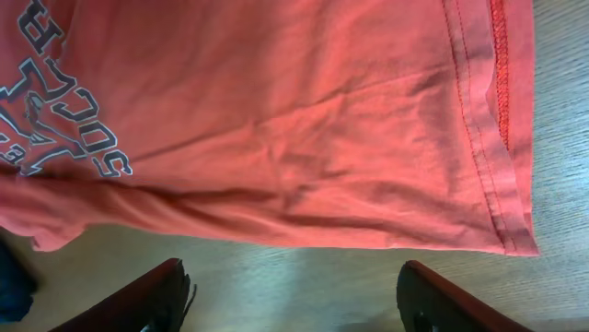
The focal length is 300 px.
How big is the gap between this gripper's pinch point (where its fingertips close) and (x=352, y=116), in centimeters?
14.2

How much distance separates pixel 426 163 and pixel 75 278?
56.4 cm

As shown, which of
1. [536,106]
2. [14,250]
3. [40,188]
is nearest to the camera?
[536,106]

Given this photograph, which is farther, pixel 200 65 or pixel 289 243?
pixel 289 243

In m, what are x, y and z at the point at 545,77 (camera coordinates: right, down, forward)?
(0.141, -0.049, 0.165)

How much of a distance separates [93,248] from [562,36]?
21.13 inches

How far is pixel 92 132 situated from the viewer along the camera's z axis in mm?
311

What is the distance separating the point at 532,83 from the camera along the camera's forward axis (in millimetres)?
168

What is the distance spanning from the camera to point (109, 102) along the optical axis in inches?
11.24

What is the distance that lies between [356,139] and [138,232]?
29.8 centimetres

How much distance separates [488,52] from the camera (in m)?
0.168

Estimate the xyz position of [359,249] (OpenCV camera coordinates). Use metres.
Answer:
(0.059, 0.073, 0.260)

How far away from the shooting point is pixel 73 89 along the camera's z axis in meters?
0.297

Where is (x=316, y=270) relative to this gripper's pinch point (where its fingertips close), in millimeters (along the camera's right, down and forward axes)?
(24, 67, 193)

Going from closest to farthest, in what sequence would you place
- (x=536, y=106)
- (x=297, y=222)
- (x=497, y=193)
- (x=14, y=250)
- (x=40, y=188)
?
(x=536, y=106), (x=497, y=193), (x=297, y=222), (x=40, y=188), (x=14, y=250)

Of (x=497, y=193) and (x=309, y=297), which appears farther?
(x=309, y=297)

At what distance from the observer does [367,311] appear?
28.7 cm

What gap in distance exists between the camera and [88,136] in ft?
1.034

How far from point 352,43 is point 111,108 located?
235 millimetres

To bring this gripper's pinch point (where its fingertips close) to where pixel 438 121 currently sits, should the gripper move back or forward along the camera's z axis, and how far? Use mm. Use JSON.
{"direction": "forward", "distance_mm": 99}

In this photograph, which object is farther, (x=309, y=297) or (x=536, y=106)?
(x=309, y=297)

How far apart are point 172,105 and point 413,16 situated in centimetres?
20.0

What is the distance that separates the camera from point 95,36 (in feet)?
0.853

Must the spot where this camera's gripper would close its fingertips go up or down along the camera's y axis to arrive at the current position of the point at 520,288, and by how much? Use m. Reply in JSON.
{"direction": "down", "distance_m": 0.058}

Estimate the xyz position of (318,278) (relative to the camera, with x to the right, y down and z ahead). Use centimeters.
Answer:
(2.6, 11.0, 29.1)

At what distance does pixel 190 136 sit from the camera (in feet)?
0.882

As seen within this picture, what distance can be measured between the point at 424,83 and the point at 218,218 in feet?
0.714
